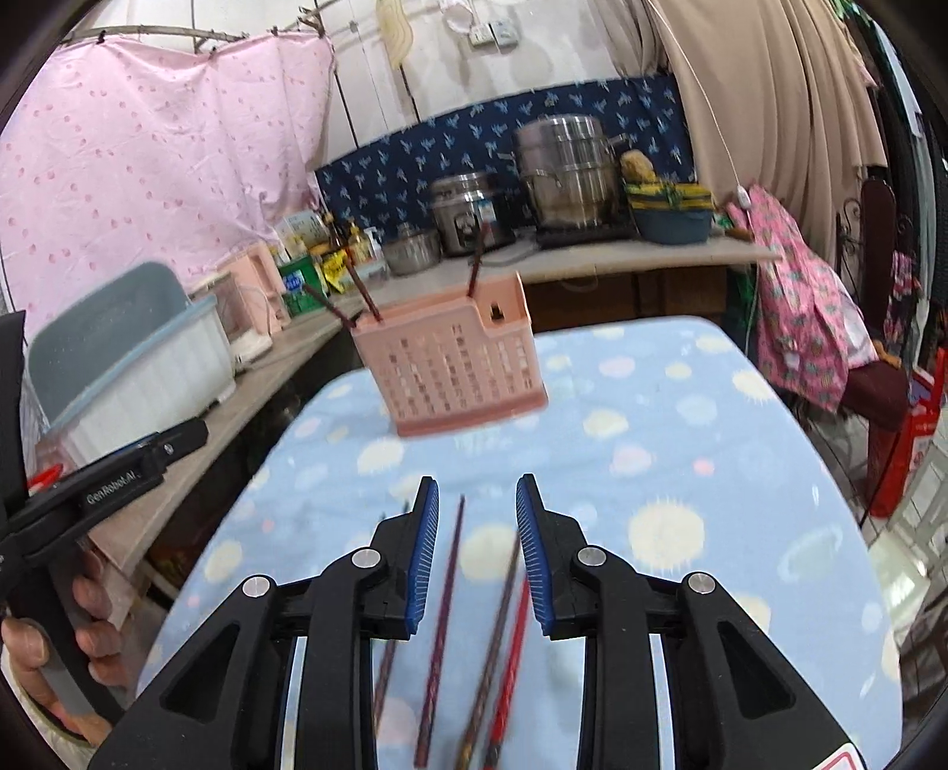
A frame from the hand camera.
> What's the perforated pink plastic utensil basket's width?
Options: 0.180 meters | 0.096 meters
0.180 meters
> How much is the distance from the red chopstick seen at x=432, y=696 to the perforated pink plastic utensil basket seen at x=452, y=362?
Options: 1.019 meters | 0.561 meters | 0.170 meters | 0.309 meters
0.309 meters
